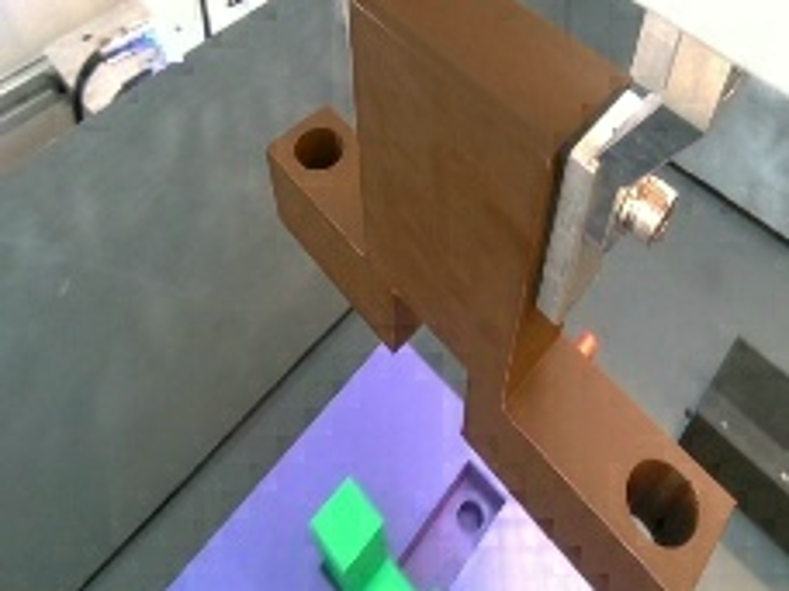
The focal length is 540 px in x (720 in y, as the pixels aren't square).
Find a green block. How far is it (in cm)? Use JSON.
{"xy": [347, 533], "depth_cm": 30.4}
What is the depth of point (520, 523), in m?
0.362
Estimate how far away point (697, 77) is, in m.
0.089
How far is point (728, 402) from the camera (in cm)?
45.7
